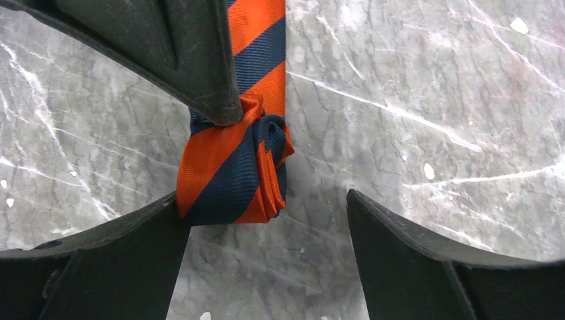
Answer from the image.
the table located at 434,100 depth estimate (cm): 16.4
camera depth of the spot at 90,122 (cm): 15.8
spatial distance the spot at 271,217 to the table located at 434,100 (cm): 11.6
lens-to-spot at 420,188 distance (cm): 15.7
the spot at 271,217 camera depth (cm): 12.4
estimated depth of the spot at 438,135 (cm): 16.1
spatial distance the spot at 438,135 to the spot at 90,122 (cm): 19.5
